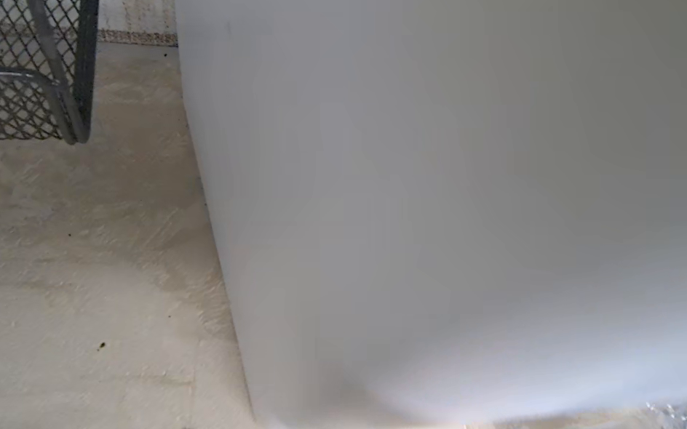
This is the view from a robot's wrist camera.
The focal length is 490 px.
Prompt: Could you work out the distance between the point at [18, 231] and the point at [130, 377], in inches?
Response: 3 inches

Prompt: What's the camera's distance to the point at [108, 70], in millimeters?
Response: 297 millimeters

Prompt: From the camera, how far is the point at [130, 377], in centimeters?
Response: 24 centimeters

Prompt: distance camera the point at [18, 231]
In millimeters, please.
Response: 252 millimeters

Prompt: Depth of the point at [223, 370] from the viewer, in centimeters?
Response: 25 centimeters

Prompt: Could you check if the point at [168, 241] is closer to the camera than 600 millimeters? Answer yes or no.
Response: yes

